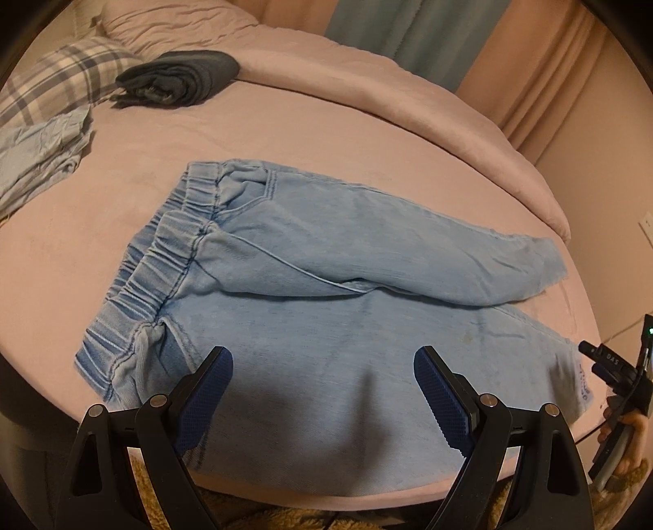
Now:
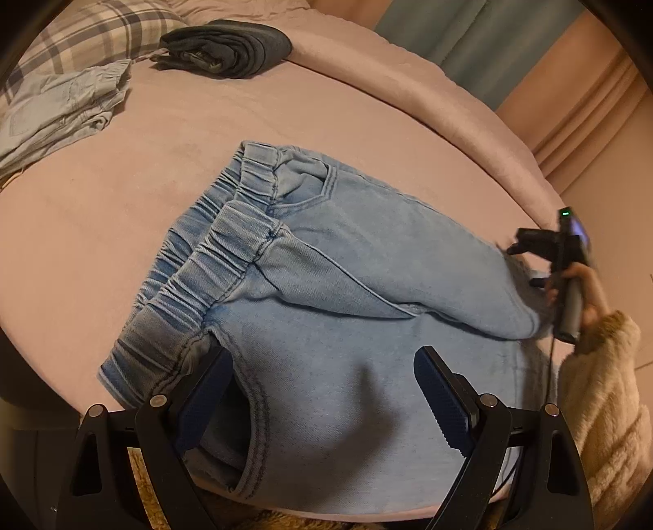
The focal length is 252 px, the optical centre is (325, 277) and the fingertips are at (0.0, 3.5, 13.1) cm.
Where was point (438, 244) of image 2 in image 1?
[386, 222]
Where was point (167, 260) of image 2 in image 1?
[127, 269]
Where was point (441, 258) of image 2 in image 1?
[386, 234]
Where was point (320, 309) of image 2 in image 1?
[260, 294]
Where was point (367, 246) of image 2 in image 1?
[303, 234]
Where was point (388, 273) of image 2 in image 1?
[325, 254]
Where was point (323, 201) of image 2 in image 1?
[261, 201]
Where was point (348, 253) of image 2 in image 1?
[281, 241]
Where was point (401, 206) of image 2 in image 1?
[345, 194]
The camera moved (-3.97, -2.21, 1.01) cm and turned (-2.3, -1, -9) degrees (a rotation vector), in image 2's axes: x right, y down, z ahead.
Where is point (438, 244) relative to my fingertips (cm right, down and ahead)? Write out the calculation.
Match in image 1: (386, 222)
Lens distortion: too large to triangulate
Estimated depth ≈ 23.2 cm
Right of the camera ≈ 11.3 cm
Down from the camera ≈ -3.3 cm
Offset = (right, down, depth) − fingertips = (11.3, -3.3, 23.2) − (0.0, 3.5, 13.1) = (11.3, -6.8, 10.1) cm
Between the fingers? no
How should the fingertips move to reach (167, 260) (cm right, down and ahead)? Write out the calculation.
Match in image 1: (127, 269)
Lens distortion: too large to triangulate
Estimated depth ≈ 12.2 cm
Right of the camera ≈ -8.9 cm
Down from the camera ≈ -1.0 cm
Offset = (right, down, depth) − fingertips = (-8.9, -1.0, 12.2) − (0.0, 3.5, 13.1) = (-8.9, -4.5, -0.9) cm
Between the fingers? no
